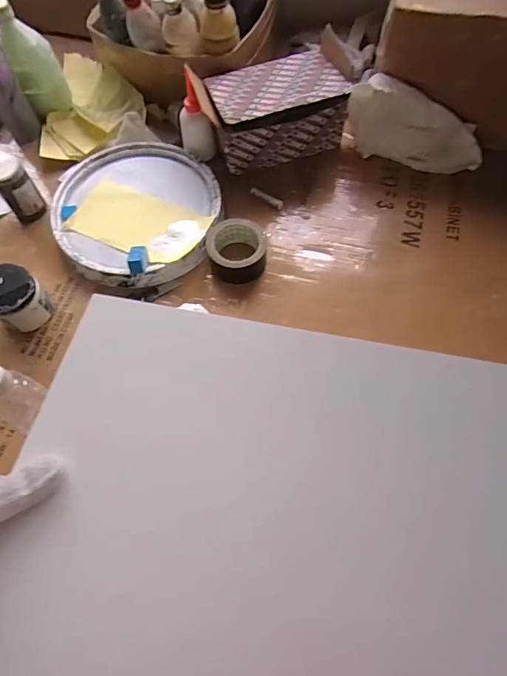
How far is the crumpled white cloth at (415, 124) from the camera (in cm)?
78.2
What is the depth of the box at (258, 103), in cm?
79.2
